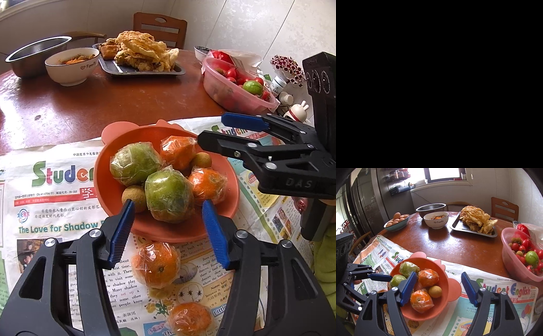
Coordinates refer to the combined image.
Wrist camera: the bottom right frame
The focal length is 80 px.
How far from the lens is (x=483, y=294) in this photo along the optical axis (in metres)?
0.064

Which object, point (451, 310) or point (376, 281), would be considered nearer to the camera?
point (451, 310)

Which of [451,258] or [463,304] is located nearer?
[463,304]

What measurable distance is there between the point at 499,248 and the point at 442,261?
20.7cm

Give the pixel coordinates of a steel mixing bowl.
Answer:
(431, 208)

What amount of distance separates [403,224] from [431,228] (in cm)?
18.7

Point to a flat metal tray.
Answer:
(465, 228)

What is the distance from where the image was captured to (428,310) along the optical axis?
0.125m

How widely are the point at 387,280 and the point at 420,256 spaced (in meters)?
0.106

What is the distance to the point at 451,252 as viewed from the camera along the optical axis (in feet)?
0.781

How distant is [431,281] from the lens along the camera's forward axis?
14.3 cm

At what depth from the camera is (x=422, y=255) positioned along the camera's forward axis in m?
0.206

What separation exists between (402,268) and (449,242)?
179mm

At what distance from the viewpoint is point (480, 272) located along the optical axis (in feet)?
0.546

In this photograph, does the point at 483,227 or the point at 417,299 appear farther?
the point at 483,227

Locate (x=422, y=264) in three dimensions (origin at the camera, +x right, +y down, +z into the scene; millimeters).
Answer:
(-40, 28, 197)

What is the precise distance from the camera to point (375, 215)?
2.089 ft

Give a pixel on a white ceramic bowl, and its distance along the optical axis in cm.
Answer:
[435,222], 30.0 cm

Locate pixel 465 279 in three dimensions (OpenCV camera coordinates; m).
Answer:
(0.037, 0.036, 0.101)

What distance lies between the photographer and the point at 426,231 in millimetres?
351
